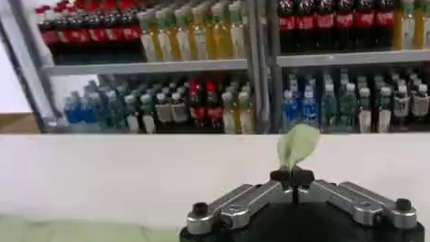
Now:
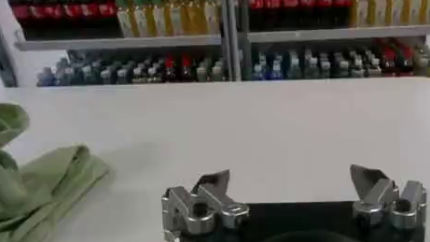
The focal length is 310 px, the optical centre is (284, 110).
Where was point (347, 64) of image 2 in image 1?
[389, 90]
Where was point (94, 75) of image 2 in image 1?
[119, 100]
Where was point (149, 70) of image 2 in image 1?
[173, 95]
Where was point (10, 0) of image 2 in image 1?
[40, 25]
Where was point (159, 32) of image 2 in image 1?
[184, 56]
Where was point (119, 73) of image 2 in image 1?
[143, 99]
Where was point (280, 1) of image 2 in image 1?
[313, 21]
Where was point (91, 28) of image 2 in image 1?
[117, 52]
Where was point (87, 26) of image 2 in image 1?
[113, 50]
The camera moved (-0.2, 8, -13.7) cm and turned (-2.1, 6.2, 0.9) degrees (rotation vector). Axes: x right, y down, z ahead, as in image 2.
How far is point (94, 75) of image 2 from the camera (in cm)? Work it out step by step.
In image 1: (119, 100)
Lens distortion: small
Without the rotation = (119, 100) rotated by (2.1, -6.2, -0.9) degrees = (73, 91)
Shift in x = 73 - 94 = -21 px
Pixels from centre = 73 - 284 = -211 px
Depth = (focal length × move right - pixels from centre × move ahead) / shift = (310 × (-0.2) - (-211) × (-13.7)) / (-21) = (-62 - 2890.7) / (-21) = -2952.7 / (-21) = 140.6 cm
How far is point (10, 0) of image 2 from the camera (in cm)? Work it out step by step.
In image 1: (40, 25)
Lens distortion: small
Without the rotation = (40, 25) rotated by (2.1, -6.2, -0.9) degrees = (-25, 8)
Shift in x = -25 - 10 = -35 px
Pixels from centre = -25 - 284 = -309 px
Depth = (focal length × move right - pixels from centre × move ahead) / shift = (310 × (-0.2) - (-309) × (-13.7)) / (-35) = (-62 - 4233.3) / (-35) = -4295.3 / (-35) = 122.7 cm
